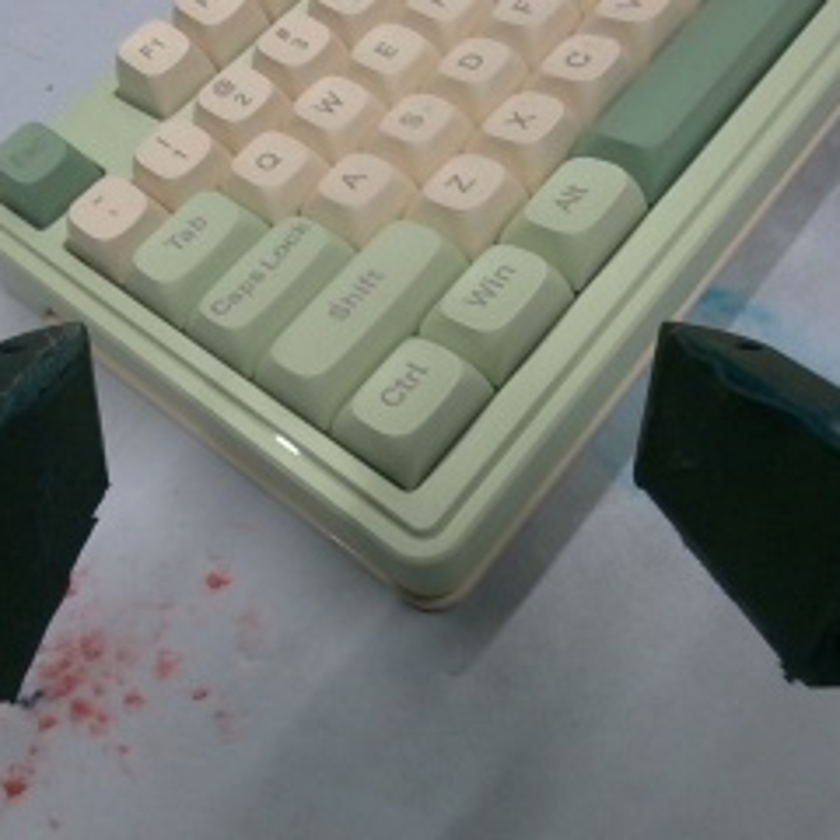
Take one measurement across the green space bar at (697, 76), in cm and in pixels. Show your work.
Real size: about 1.8 cm
Edge pixels: (665, 48), (734, 108)
Size in the image = sqrt((734 - 665)^2 + (108 - 48)^2) = 91 px
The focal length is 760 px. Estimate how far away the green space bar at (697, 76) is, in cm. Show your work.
Distance from the camera = focal length * real size / size in the image = 760 * 1.8 / 91 = 15.0 cm
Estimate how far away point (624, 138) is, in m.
0.137
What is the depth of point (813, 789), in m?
0.107
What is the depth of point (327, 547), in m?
0.144
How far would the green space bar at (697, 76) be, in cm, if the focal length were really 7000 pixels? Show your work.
Distance from the camera = focal length * real size / size in the image = 7000 * 1.8 / 91 = 138.5 cm
